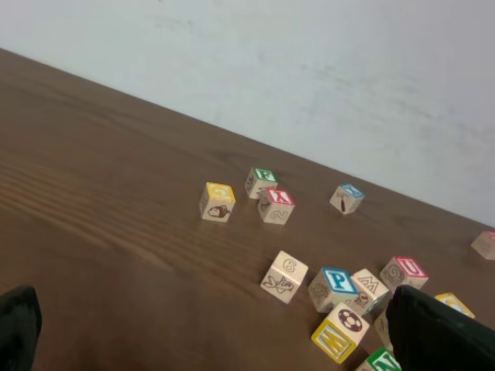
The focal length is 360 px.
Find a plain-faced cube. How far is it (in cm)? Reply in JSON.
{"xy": [288, 270], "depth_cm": 32.2}
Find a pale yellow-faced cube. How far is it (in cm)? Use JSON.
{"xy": [216, 202], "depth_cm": 38.5}
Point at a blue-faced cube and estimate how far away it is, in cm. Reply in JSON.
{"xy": [332, 289], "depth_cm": 32.1}
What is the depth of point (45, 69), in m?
0.60
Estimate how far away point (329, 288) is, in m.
0.32
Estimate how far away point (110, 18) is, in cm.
55.8
